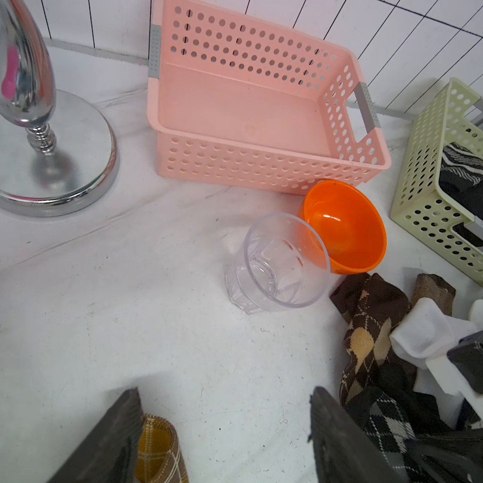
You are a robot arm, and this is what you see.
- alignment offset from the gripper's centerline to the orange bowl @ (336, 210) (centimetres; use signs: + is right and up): (15.6, -3.5)
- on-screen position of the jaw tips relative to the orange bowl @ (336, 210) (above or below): below
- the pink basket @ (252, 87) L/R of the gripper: right
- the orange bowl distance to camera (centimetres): 35.4
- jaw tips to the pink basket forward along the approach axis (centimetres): 42.9
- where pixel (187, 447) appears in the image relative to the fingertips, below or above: below
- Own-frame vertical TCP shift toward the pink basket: up
